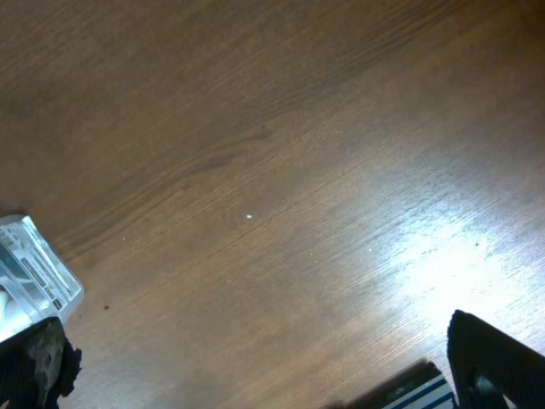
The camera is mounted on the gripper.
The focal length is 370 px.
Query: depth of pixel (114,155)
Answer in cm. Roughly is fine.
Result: 35
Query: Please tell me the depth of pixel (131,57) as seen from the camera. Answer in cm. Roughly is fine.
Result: 34
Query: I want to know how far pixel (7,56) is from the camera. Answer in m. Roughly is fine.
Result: 0.33
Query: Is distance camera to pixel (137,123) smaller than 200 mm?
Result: No.
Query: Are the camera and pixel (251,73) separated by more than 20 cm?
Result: Yes.
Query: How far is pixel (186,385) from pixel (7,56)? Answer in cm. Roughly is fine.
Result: 39
